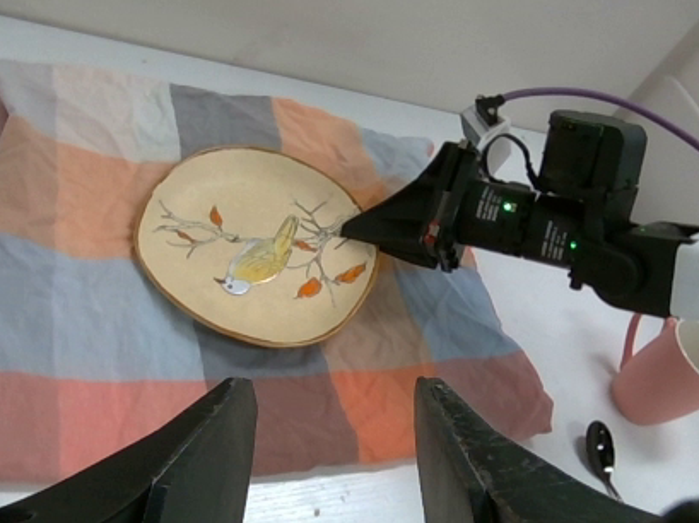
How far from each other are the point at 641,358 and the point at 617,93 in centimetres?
45.4

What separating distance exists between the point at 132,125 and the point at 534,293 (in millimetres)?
441

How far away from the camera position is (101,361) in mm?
449

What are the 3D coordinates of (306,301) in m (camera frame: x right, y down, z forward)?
(-0.035, 0.034, 0.558)

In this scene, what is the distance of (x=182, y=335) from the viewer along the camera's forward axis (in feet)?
1.601

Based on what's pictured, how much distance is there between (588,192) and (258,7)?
15.74 inches

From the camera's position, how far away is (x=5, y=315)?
0.433 metres

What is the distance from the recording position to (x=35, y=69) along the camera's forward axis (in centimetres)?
56.8

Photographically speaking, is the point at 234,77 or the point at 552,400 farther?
the point at 234,77

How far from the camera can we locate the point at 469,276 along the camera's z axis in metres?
0.663

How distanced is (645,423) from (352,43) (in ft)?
1.689

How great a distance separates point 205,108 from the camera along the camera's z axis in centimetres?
62.0

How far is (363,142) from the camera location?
708mm

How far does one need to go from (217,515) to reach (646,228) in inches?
17.87

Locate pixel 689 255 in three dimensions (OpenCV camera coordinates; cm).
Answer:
(22.8, -0.4, 44.5)

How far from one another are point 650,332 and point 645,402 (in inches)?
6.46

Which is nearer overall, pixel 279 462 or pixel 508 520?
pixel 508 520

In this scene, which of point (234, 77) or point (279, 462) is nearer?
point (279, 462)

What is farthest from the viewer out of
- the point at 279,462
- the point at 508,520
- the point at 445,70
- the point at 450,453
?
the point at 445,70

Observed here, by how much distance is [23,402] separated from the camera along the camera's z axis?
404mm

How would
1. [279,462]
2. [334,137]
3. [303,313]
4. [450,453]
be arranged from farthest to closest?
[334,137], [303,313], [279,462], [450,453]

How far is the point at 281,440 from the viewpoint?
0.470 m

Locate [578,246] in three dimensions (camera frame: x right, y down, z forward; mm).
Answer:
(170, -10, 496)
